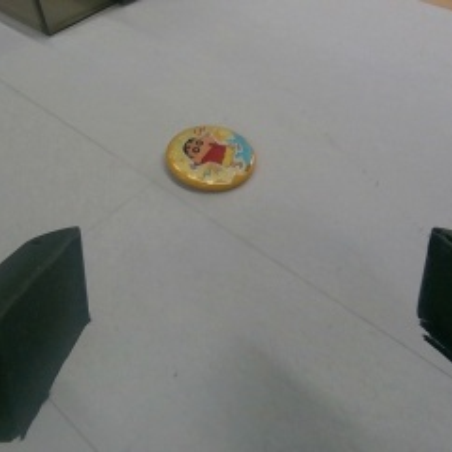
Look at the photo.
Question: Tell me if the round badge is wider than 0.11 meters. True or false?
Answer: False.

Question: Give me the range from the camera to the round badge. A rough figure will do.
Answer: 0.20 meters.

